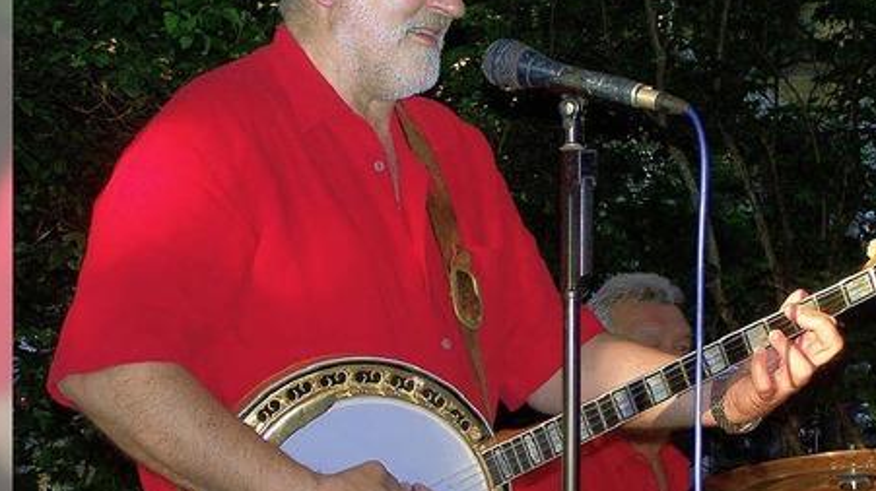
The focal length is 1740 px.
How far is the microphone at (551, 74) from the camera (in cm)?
258.6
